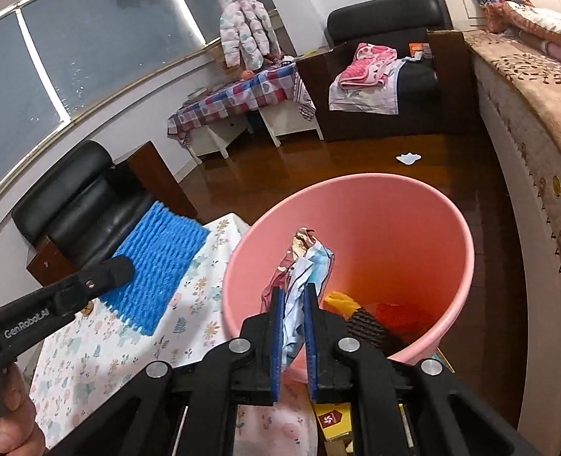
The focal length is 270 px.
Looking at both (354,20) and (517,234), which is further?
(354,20)

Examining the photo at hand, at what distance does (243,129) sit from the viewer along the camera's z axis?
2266 mm

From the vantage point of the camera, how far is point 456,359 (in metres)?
0.48

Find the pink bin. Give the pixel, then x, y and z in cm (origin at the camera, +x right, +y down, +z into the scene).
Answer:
(457, 242), at (14.2, 1.2, 18.3)

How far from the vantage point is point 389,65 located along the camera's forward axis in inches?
43.29

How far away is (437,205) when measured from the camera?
217 millimetres

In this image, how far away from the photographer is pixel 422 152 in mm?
1118

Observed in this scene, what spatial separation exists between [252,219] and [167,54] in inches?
72.66

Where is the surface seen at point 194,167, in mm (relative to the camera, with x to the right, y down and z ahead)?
(-780, -549, 2320)

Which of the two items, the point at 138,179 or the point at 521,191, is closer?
the point at 521,191

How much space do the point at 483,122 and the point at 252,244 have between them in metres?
1.35

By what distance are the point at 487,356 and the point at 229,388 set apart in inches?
26.63

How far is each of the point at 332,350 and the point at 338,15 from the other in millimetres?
2006

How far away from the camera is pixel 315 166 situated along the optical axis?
1.44 m

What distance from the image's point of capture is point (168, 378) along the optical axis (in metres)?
0.07

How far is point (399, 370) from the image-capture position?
0.236 feet

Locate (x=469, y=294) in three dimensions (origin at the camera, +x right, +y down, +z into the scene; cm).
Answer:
(50.8, 18.3, 57.9)

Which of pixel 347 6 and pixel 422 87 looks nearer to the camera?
pixel 422 87
